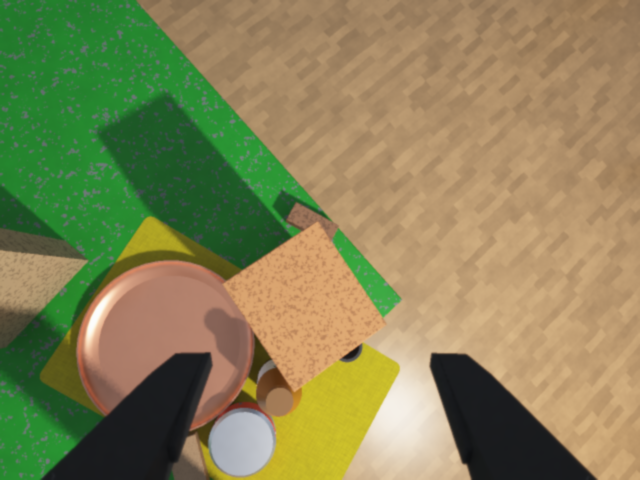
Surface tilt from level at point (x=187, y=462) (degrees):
0 deg
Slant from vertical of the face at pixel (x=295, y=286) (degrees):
90 deg
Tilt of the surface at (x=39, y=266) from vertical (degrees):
0 deg
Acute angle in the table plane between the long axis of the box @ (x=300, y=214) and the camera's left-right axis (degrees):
28 deg
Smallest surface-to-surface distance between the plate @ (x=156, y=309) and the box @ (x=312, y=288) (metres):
0.012 meters
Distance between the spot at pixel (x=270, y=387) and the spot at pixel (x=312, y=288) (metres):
0.181 meters
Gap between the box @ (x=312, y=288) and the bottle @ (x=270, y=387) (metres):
0.015 meters
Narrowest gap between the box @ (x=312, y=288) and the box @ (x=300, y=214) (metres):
0.020 meters
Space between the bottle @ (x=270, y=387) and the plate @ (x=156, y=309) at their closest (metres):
0.013 meters
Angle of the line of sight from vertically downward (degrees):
9 deg
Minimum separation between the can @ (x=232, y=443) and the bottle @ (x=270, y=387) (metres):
0.016 meters
